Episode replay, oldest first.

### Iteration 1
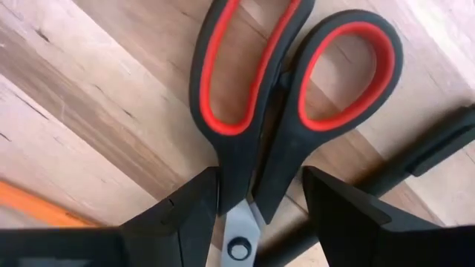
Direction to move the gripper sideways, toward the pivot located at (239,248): left.
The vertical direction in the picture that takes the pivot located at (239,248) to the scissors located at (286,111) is up.

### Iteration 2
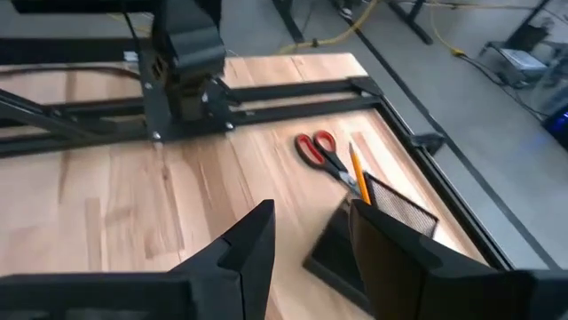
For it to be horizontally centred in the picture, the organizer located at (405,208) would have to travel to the left.
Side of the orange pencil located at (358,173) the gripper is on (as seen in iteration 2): left
